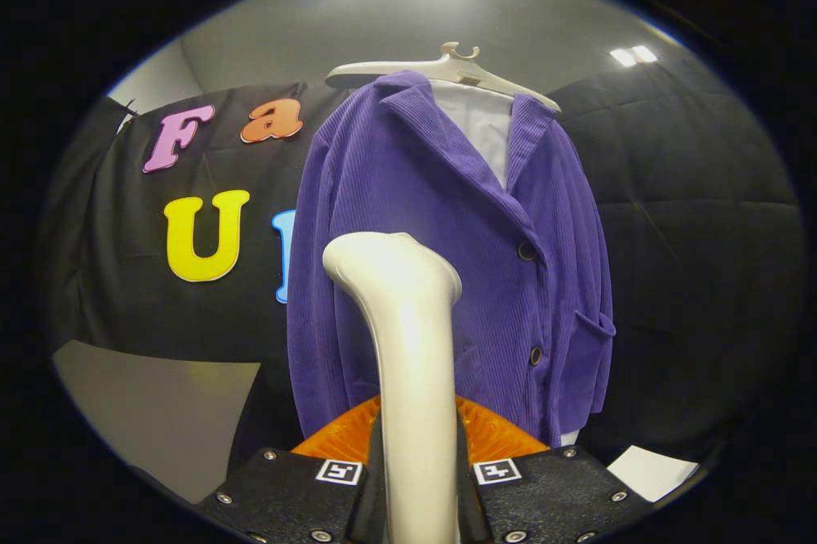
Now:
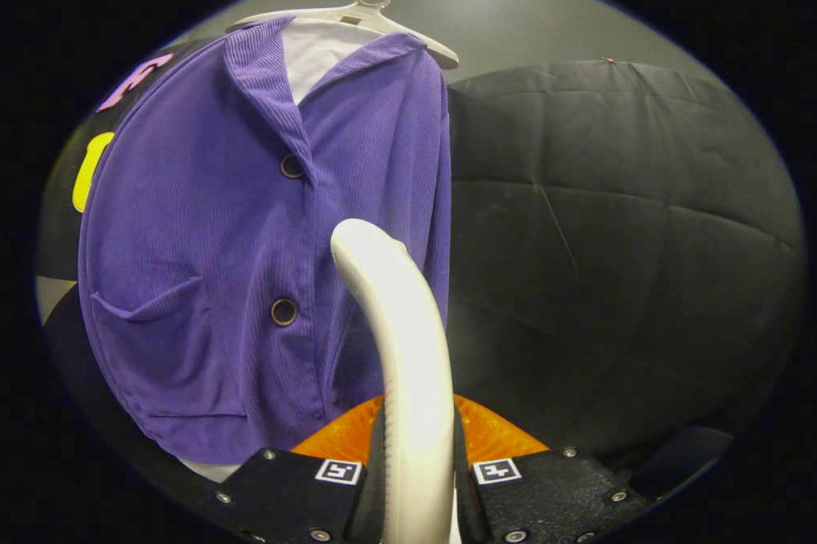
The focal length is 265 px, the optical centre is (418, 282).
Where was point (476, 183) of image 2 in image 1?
hidden
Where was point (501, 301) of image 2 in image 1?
[628, 310]
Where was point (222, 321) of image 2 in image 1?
[501, 363]
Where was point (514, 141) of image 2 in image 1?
[604, 161]
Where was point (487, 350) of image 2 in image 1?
[620, 355]
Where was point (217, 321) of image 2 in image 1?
[497, 364]
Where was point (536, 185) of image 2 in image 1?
[636, 202]
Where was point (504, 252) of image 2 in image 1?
[623, 267]
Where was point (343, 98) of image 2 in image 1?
[535, 180]
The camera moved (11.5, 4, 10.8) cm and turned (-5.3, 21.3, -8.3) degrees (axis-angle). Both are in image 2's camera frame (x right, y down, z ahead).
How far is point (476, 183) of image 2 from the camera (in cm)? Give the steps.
In image 1: hidden, so can't triangulate
Estimated depth ~ 68.9 cm
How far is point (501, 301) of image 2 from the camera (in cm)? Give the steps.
In image 1: (628, 310)
Lens distortion: too large to triangulate
Estimated depth ~ 63.0 cm
